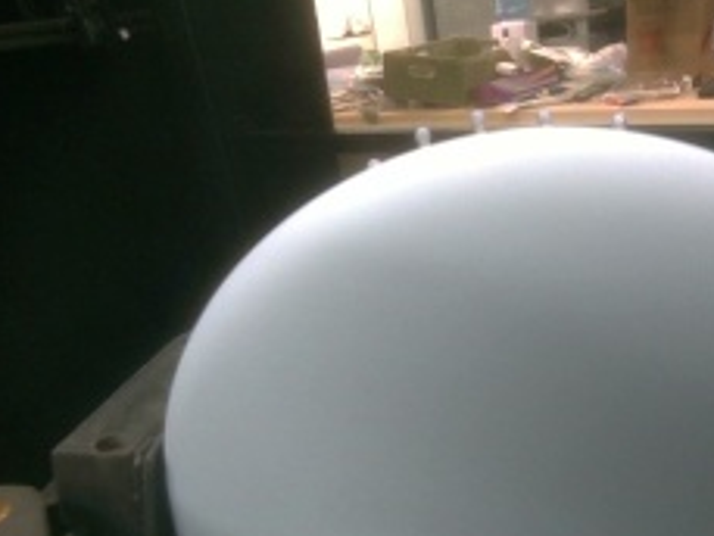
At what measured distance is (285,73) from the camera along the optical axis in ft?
4.361

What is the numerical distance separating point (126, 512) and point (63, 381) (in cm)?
132.8

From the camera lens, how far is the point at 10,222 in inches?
47.88

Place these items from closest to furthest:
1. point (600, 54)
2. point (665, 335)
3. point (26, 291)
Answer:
point (665, 335), point (26, 291), point (600, 54)

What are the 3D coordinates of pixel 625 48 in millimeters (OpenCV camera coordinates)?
(673, -552, 1654)

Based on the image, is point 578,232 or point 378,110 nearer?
point 578,232

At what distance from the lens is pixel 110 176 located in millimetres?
1321

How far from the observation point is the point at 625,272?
5.9 centimetres

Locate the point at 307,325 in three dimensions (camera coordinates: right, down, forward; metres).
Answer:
(-0.005, 0.006, 0.066)

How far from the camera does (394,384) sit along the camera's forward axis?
2.47 inches

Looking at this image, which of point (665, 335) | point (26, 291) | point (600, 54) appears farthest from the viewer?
point (600, 54)

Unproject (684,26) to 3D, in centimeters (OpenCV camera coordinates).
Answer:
(74.8, -55.4, 149.2)

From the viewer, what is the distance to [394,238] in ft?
0.212

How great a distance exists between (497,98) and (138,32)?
30.97 inches

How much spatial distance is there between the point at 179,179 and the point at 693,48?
117.0cm

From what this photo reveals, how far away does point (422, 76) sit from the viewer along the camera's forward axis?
1.765m

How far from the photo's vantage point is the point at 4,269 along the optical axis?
121.5 centimetres

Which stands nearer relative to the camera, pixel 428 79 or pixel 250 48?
pixel 250 48

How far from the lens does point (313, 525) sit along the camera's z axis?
65 millimetres

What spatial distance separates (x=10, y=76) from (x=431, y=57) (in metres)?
0.952

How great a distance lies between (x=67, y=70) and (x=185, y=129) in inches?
8.66

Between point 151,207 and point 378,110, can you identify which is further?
point 378,110

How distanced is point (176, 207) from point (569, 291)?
139.9 centimetres
